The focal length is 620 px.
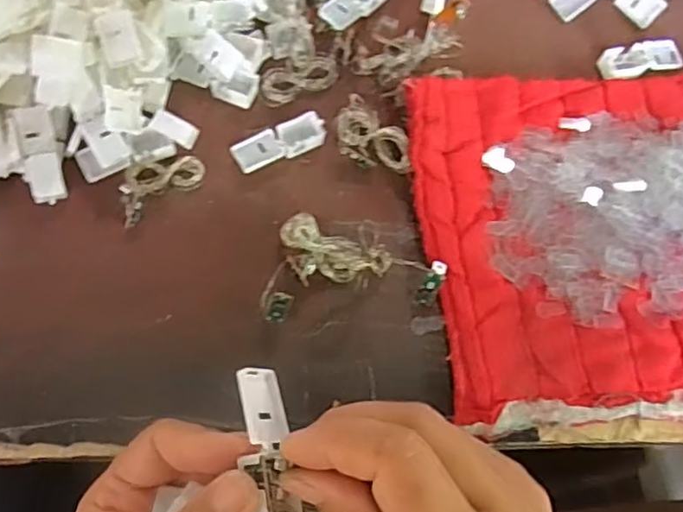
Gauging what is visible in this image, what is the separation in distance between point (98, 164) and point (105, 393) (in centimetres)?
13.2

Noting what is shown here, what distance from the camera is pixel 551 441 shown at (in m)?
0.347

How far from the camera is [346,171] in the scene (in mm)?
386

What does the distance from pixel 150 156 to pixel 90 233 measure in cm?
5.8

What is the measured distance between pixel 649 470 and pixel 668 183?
0.873m

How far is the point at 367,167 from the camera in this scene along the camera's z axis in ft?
1.271

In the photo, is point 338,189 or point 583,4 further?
point 583,4

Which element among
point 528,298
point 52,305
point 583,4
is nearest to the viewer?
point 52,305

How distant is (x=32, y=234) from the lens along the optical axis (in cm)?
34.0

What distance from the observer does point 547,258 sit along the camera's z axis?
0.380m

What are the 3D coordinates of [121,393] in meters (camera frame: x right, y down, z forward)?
(-0.119, 0.074, 0.319)

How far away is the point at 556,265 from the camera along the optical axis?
0.379 metres

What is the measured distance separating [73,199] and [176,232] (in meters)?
0.063

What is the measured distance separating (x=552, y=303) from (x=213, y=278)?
0.194 metres

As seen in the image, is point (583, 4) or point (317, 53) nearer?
point (317, 53)

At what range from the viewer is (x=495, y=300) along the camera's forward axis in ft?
1.199

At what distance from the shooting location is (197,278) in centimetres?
34.7

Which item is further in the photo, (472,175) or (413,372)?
(472,175)

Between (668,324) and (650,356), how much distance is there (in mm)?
23

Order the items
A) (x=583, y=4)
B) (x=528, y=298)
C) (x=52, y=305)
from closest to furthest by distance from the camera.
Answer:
(x=52, y=305)
(x=528, y=298)
(x=583, y=4)

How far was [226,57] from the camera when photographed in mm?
385

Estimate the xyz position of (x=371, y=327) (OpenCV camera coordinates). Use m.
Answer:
(0.016, 0.041, 0.352)

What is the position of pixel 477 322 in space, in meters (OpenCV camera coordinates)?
(0.075, 0.038, 0.357)
